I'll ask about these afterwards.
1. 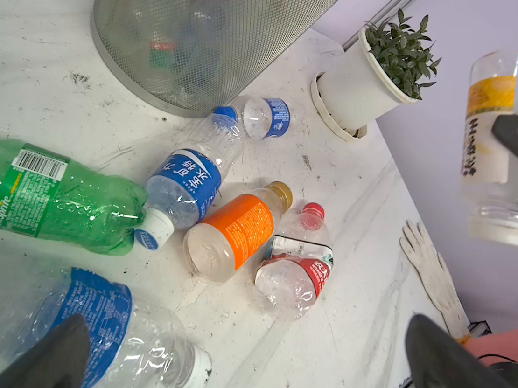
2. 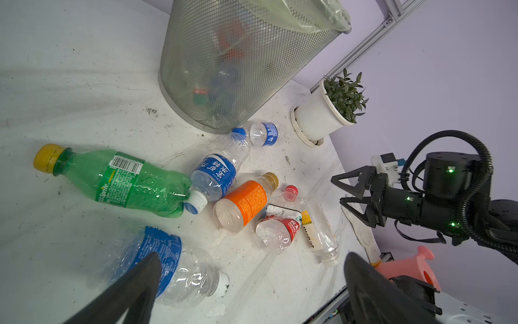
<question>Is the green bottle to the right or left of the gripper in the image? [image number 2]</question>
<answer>Left.</answer>
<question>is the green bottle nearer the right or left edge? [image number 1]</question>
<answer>Left.</answer>
